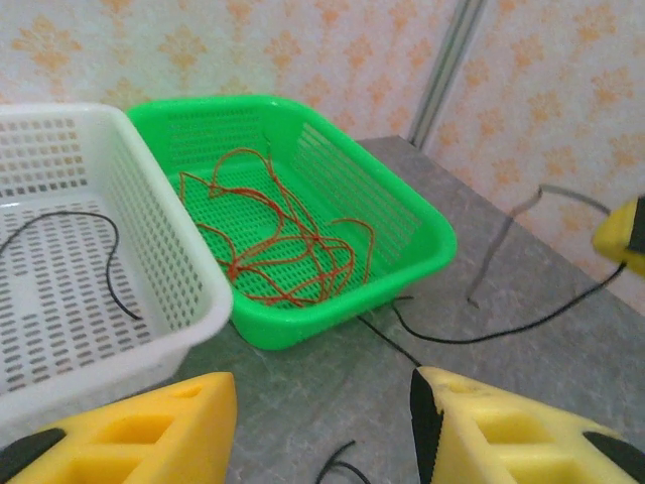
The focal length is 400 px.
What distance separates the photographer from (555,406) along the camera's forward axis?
15.59 inches

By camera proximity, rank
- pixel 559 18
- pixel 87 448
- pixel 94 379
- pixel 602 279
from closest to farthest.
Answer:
pixel 87 448 → pixel 94 379 → pixel 559 18 → pixel 602 279

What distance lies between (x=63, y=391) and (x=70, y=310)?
6.76 inches

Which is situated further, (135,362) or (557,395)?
(557,395)

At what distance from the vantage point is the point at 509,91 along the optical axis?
677 millimetres

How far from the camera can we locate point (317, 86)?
0.63m

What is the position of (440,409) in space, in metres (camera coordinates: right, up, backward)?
(0.022, -0.030, -0.072)

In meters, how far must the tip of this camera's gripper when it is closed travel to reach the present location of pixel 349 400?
0.28

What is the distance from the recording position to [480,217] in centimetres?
64.0

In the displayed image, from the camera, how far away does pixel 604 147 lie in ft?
1.92

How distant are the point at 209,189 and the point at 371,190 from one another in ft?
0.71

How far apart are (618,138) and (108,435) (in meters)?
0.71

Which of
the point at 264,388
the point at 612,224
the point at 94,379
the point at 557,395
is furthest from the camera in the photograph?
the point at 557,395

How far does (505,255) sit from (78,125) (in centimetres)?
57.9

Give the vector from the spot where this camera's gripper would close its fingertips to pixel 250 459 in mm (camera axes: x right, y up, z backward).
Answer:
(-53, -131, -209)

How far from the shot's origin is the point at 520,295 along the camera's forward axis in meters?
0.51

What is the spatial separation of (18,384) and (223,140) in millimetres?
379

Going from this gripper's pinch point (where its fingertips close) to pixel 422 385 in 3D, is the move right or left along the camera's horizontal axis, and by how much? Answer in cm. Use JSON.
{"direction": "right", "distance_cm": 2.1}

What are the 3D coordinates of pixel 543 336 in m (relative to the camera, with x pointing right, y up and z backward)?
(0.269, -0.111, -0.468)

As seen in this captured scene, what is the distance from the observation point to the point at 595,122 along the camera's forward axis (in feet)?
1.92

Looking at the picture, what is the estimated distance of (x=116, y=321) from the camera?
358mm

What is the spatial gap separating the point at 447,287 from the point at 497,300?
0.215 feet

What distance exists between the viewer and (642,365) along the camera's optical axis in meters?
0.47

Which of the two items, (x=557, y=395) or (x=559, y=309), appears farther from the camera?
(x=559, y=309)

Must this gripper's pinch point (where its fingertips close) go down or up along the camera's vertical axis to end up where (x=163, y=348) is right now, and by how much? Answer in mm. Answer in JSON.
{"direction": "down", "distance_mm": 29}

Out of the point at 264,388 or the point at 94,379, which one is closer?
the point at 94,379

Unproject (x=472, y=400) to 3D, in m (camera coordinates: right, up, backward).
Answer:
(0.029, -0.029, -0.073)
